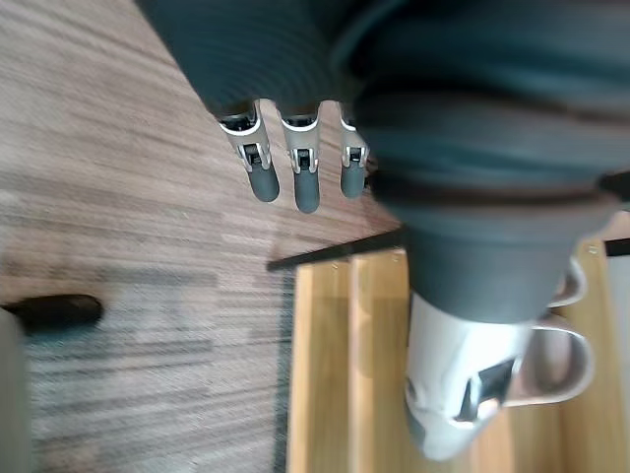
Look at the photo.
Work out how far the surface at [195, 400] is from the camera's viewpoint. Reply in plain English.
The depth of the surface at [195, 400] is 54.5 centimetres.
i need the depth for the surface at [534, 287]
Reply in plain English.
The camera's distance to the surface at [534, 287] comes out to 6.0 centimetres.
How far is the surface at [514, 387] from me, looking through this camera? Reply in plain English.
Measured from the camera, the surface at [514, 387] is 30.4 centimetres away.
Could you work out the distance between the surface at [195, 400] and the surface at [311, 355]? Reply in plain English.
The direct distance between the surface at [195, 400] and the surface at [311, 355] works out to 22.4 centimetres.
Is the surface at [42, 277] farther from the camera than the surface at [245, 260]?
nope
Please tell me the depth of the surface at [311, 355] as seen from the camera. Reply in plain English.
The depth of the surface at [311, 355] is 57.5 centimetres.
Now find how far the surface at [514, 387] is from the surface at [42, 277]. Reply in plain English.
The surface at [42, 277] and the surface at [514, 387] sit about 64.0 centimetres from each other.
